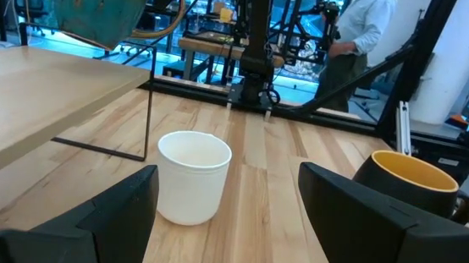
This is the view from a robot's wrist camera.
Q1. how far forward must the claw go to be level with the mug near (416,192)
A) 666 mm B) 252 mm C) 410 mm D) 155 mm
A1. D)

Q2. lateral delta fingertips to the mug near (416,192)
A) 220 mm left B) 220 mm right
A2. B)

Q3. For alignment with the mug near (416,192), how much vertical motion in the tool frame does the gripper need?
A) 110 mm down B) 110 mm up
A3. A)

